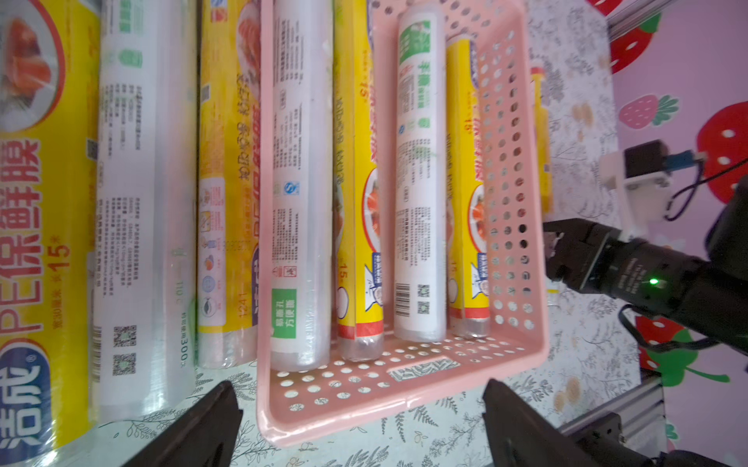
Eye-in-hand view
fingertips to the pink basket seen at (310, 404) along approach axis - 4 cm
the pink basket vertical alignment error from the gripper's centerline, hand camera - 6 cm down
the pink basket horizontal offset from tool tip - 3 cm to the left
